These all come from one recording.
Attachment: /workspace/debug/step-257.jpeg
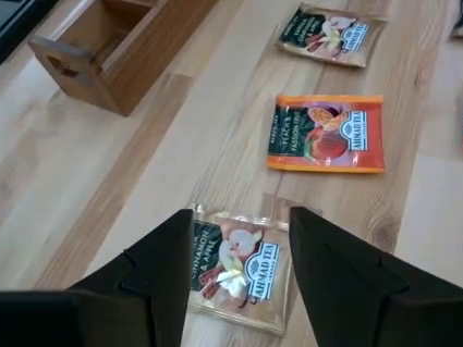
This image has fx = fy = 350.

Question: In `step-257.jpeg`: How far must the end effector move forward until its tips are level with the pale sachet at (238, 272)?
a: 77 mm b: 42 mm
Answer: a

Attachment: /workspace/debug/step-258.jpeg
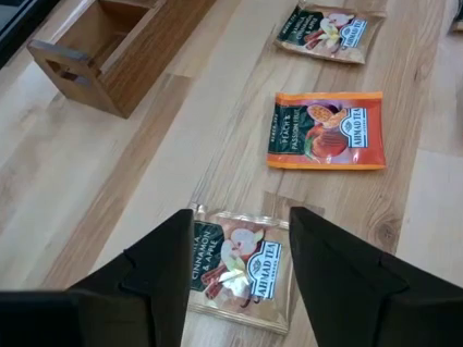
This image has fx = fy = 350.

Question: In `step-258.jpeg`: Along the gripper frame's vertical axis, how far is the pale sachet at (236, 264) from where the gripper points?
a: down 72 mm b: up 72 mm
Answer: a

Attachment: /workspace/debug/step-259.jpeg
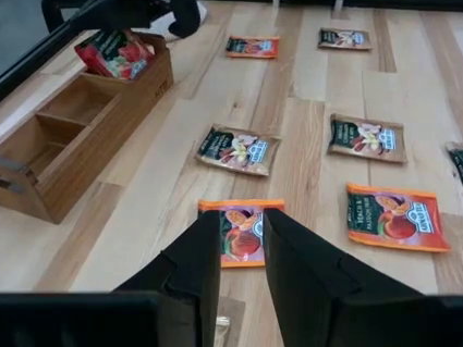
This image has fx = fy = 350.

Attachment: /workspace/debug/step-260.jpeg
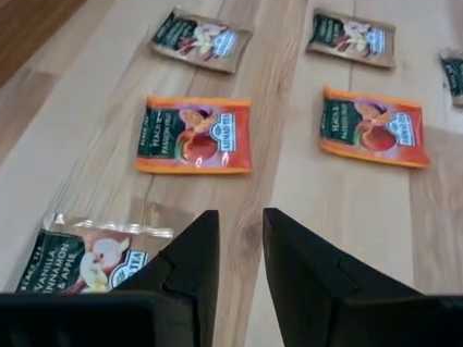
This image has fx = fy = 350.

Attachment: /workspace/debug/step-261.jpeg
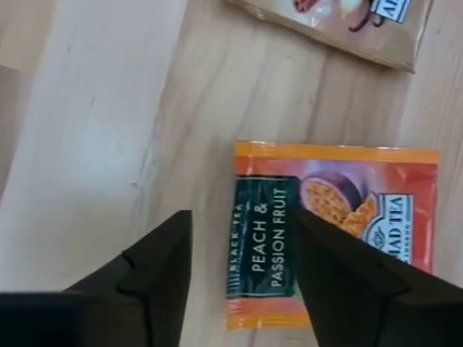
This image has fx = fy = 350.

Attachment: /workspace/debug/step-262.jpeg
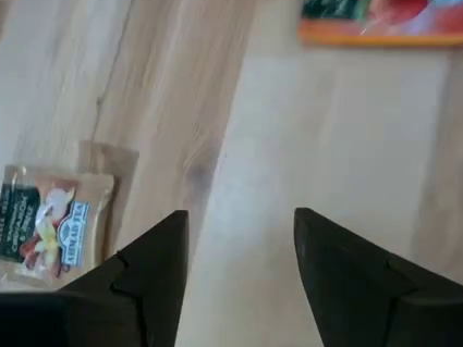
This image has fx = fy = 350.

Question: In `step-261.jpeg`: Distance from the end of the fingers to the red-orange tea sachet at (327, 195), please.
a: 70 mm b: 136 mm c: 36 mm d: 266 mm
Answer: c

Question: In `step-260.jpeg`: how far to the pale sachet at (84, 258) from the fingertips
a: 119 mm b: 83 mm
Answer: a

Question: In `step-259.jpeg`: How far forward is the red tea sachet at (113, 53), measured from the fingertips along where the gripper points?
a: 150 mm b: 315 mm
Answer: b

